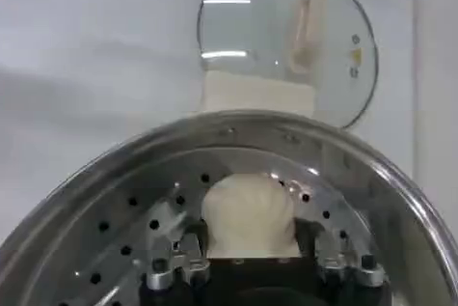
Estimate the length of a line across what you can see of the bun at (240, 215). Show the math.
Physical span ≈ 5.6 cm
Edge pixels: (203, 216), (294, 215)
Apparent span = √((294 - 203)² + (216 - 215)²) = 91 px
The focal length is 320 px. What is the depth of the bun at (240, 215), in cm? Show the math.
Depth = focal length · physical span / apparent span = 320 · 5.6 / 91 = 19.7 cm
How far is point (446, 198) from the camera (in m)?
0.429
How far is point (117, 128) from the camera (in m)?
0.372
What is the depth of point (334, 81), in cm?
46.2
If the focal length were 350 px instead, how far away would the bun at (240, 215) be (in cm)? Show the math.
Depth = focal length · physical span / apparent span = 350 · 5.6 / 91 = 21.5 cm
